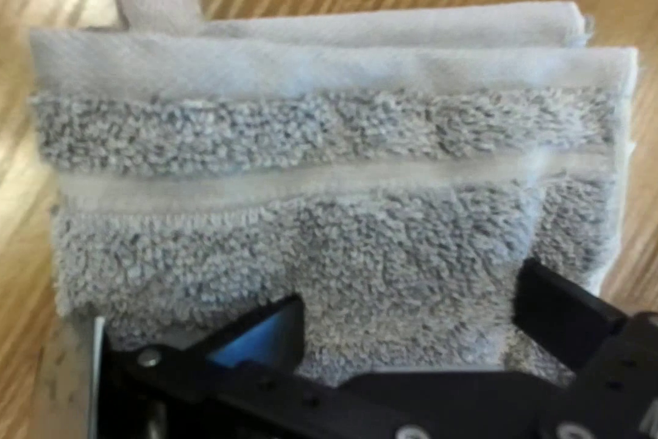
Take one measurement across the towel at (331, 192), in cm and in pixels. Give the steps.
Real span: about 16.6 cm
Edges: (59, 191), (625, 194)
Span in the image = sqrt((625 - 59)^2 + (194 - 191)^2) = 566 px
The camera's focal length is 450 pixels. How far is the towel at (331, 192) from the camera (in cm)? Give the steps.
Distance from the camera = focal length * real span / span in the image = 450 * 16.6 / 566 = 13.2 cm
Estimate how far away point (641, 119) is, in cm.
15.7
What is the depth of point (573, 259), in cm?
14.4
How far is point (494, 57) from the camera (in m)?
0.13
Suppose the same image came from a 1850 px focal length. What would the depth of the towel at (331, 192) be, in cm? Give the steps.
Distance from the camera = focal length * real span / span in the image = 1850 * 16.6 / 566 = 54.3 cm
